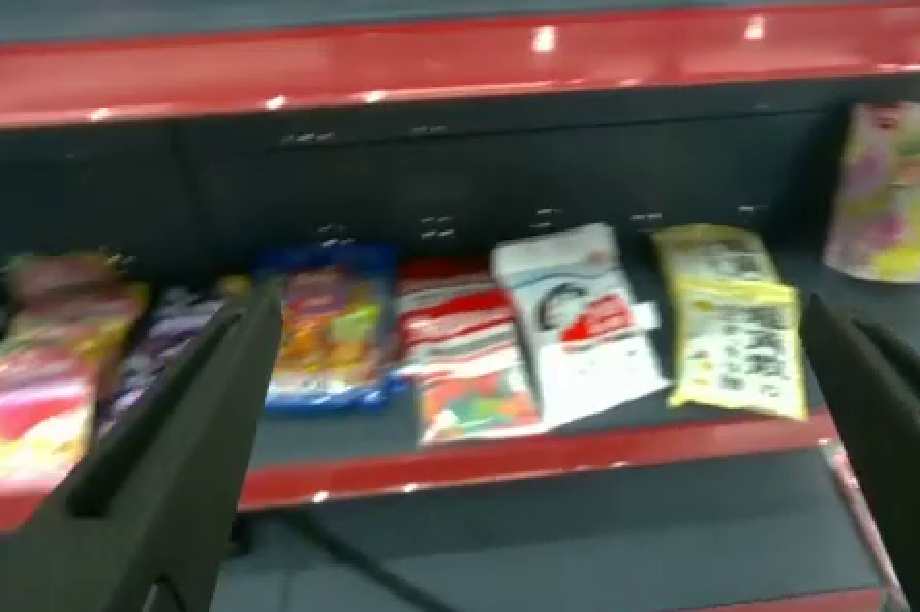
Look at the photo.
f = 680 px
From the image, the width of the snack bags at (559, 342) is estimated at 12.3 cm.
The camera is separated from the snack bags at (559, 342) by 71.2 cm.
